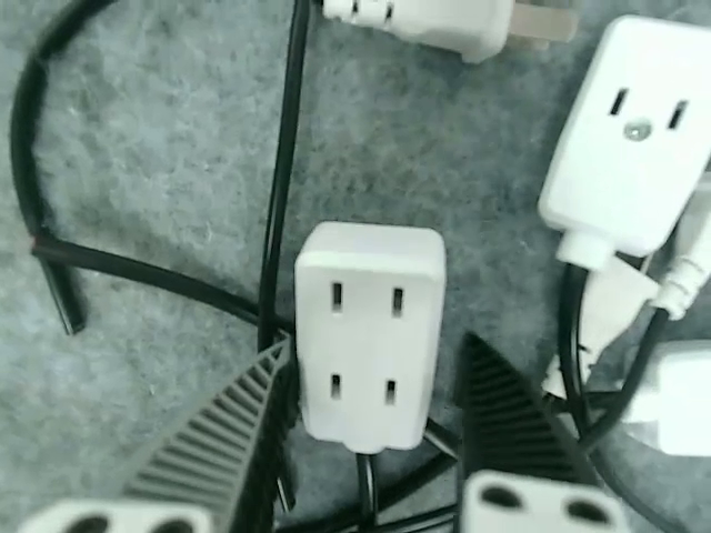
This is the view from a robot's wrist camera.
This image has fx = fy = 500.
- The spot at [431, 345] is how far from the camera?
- 10.7 centimeters.
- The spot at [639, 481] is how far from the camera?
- 16.3 centimeters.
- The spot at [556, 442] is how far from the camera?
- 8.8 centimeters.
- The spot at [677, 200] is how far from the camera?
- 11.4 centimeters.
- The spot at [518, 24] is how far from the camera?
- 10.9 centimeters.
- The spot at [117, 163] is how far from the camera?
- 11.6 centimeters.
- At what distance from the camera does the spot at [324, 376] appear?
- 11.4 centimeters.
